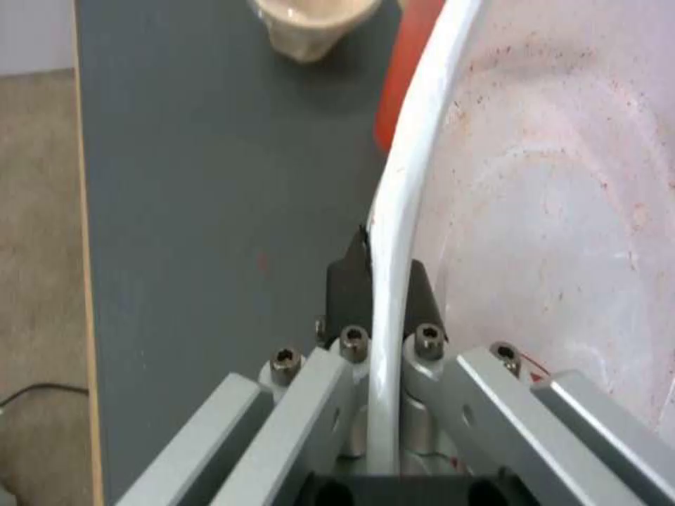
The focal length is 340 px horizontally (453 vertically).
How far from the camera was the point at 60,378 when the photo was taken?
33.75 inches

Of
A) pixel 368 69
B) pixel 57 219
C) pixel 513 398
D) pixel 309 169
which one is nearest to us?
pixel 513 398

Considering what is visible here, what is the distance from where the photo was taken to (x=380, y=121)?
345mm

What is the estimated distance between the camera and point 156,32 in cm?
34.7

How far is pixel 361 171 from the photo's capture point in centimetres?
34.0

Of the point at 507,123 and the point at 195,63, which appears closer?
the point at 507,123

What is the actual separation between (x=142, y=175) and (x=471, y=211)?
0.878ft

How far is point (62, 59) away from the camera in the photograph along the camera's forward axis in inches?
46.50

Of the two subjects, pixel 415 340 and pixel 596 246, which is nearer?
pixel 415 340

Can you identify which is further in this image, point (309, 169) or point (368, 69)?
point (368, 69)

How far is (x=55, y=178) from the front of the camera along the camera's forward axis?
3.414 feet

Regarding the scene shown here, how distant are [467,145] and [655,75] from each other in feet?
0.284

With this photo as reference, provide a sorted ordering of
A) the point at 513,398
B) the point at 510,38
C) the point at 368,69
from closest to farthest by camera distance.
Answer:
1. the point at 513,398
2. the point at 510,38
3. the point at 368,69

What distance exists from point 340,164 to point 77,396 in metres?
0.897

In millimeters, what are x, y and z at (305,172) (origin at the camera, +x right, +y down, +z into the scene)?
(-31, -57, 326)

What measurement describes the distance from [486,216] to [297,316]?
163 millimetres

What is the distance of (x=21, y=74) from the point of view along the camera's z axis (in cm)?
114.4

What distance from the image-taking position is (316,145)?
339 mm

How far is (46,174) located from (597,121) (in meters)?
1.349

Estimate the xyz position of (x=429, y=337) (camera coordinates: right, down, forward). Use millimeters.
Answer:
(26, 18, 95)

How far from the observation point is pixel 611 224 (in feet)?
0.538

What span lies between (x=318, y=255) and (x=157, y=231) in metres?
0.133

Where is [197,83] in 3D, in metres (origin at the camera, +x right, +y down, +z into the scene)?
(-0.138, -0.124, 0.336)
